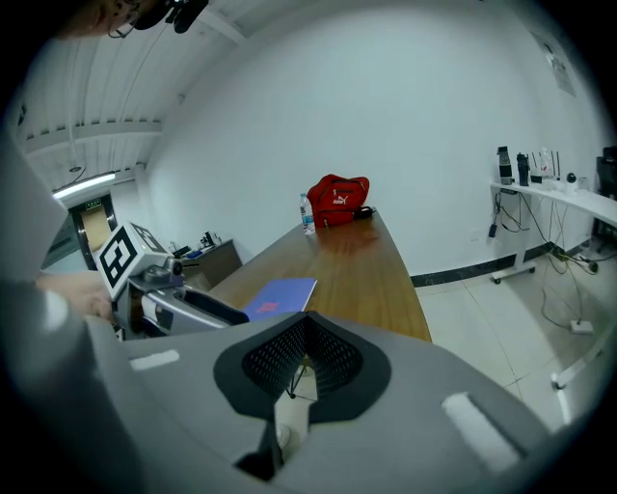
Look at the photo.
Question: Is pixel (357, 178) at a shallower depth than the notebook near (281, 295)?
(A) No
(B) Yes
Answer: (A)

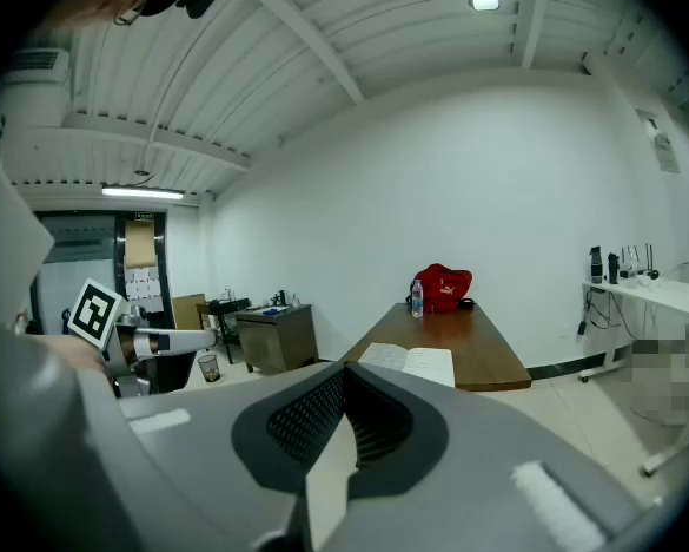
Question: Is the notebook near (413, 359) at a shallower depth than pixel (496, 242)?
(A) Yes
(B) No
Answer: (A)

